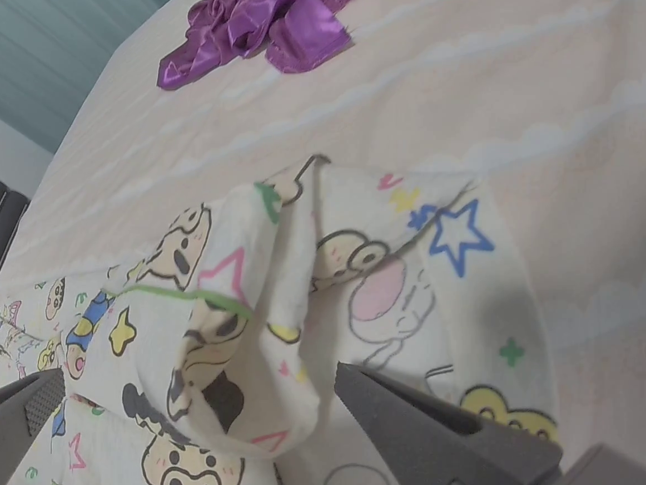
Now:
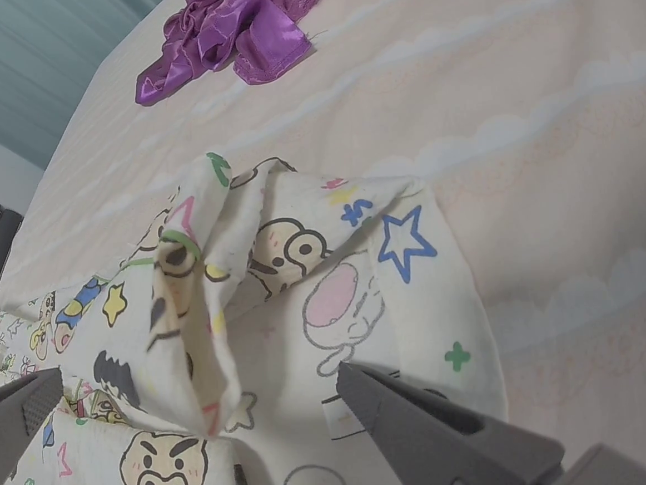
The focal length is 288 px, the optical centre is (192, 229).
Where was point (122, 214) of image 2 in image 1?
[142, 198]
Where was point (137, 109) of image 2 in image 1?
[159, 93]
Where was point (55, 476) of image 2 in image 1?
[65, 468]
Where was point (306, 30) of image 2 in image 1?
[345, 23]
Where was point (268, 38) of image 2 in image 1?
[305, 27]
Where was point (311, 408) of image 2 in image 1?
hidden
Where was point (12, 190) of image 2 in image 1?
[19, 172]
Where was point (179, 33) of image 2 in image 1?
[206, 19]
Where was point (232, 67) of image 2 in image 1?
[263, 55]
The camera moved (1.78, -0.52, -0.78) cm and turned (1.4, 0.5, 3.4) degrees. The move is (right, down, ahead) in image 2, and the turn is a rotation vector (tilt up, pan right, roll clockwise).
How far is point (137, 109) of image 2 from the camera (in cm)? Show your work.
Match in image 1: (159, 93)
Lens distortion: too large to triangulate
Estimated depth: about 41.2 cm
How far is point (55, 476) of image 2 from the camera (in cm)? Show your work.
Match in image 1: (65, 468)
Lens distortion: too large to triangulate
Estimated depth: about 13.4 cm
